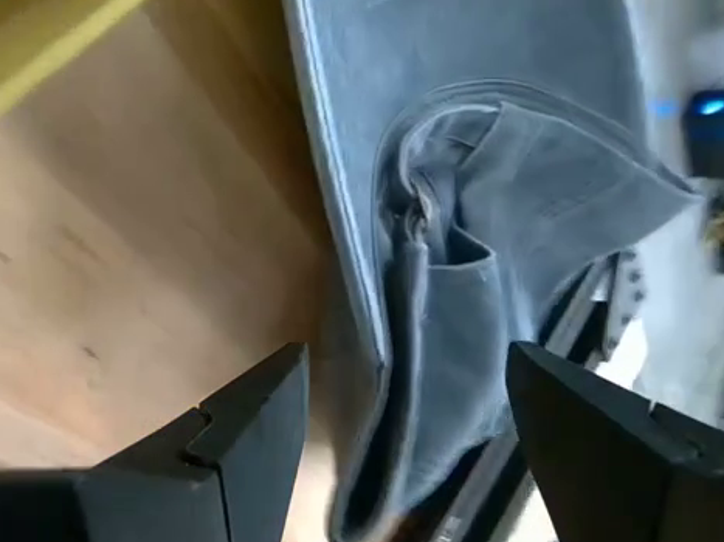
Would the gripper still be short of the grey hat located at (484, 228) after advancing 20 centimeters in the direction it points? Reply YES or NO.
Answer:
NO
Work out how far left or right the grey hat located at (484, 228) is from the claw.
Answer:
It comes to 0.036 meters to the right.
